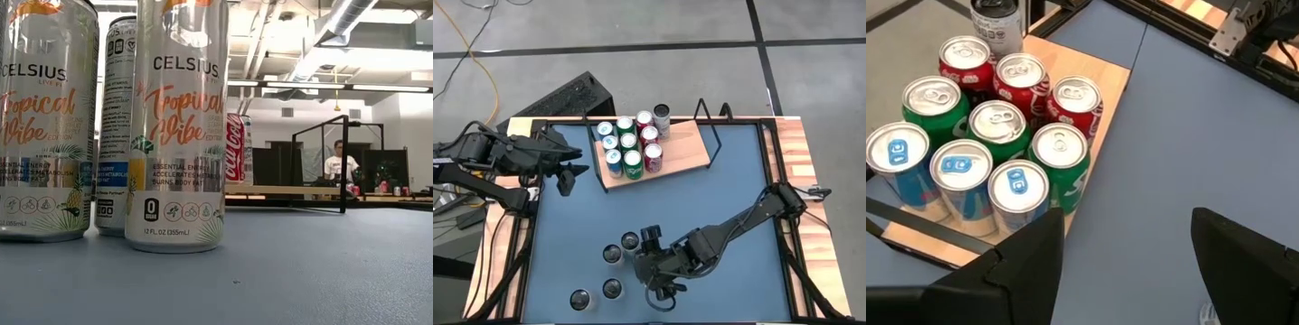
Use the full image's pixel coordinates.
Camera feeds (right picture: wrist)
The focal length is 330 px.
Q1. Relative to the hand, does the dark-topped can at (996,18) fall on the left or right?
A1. left

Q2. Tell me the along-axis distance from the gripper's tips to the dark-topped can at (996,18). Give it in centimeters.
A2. 29.8

